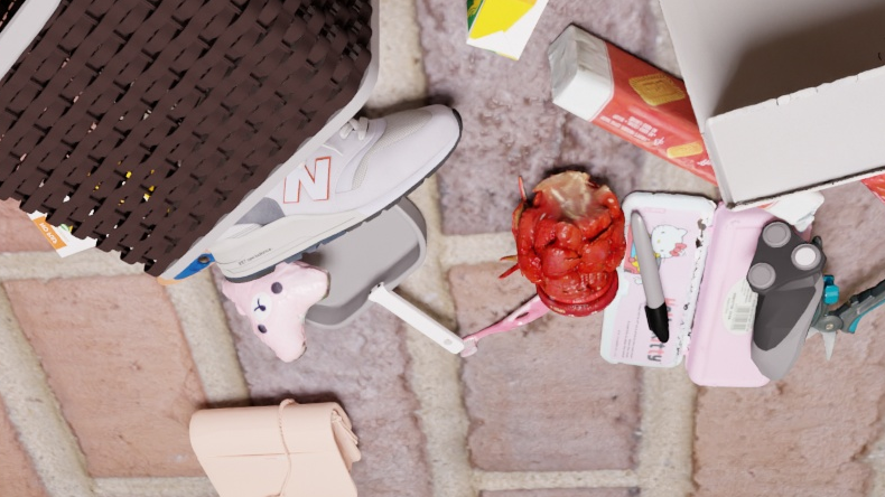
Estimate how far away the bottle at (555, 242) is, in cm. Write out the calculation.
Edges: (567, 169), (566, 315)
Physical span ~ 12.1 cm
Span in the image = sqrt((567 - 566)**2 + (315 - 169)**2) = 146 px
Focal length ~ 1030 px
Depth = focal length * physical span / span in the image = 1030 * 12.1 / 146 = 85.4 cm
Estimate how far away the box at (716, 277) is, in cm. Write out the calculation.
Edges: (621, 205), (820, 205)
Physical span ~ 17.3 cm
Span in the image = 820 - 621 = 199 px
Depth = focal length * physical span / span in the image = 1030 * 17.3 / 199 = 89.5 cm
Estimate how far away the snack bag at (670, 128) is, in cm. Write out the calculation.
Edges: (549, 57), (824, 199)
Physical span ~ 23.4 cm
Span in the image = sqrt((824 - 549)**2 + (199 - 57)**2) = 309 px
Depth = focal length * physical span / span in the image = 1030 * 23.4 / 309 = 78.0 cm
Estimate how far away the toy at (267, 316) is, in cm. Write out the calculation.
Edges: (219, 285), (329, 285)
Physical span ~ 9.8 cm
Span in the image = 329 - 219 = 110 px
Depth = focal length * physical span / span in the image = 1030 * 9.8 / 110 = 91.8 cm
